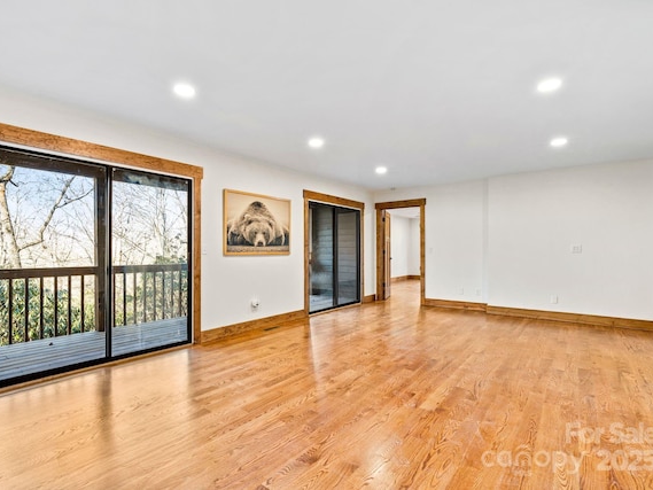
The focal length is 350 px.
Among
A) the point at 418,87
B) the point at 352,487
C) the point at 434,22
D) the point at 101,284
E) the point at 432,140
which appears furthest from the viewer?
the point at 432,140

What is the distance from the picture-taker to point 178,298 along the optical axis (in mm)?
4013

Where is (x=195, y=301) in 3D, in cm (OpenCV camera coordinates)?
(-157, 67, 408)

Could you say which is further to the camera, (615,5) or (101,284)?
(101,284)

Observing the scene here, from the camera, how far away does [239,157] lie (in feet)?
15.4

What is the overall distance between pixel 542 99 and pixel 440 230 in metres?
4.04

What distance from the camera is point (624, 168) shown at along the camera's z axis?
516cm

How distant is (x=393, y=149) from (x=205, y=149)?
7.71ft

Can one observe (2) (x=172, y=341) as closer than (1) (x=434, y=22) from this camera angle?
No

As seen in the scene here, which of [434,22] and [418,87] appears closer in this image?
[434,22]

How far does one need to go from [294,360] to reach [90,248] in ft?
7.52

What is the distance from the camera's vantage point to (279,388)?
281 centimetres

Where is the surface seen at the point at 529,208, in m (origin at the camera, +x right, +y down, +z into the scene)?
(3.34, -0.60, 5.80)

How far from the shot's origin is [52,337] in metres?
3.28

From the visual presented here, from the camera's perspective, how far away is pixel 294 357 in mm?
3614

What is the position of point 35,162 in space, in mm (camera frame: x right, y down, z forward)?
(-2542, -719, 2940)

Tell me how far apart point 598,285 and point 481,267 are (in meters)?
1.68

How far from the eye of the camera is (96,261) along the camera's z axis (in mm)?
3347

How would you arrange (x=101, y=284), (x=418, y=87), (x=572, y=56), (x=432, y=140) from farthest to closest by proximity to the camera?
(x=432, y=140), (x=101, y=284), (x=418, y=87), (x=572, y=56)

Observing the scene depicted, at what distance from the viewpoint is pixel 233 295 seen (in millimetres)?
4575

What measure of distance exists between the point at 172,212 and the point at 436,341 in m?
3.50

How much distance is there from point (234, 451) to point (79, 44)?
8.63ft

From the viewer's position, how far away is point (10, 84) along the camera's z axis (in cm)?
261
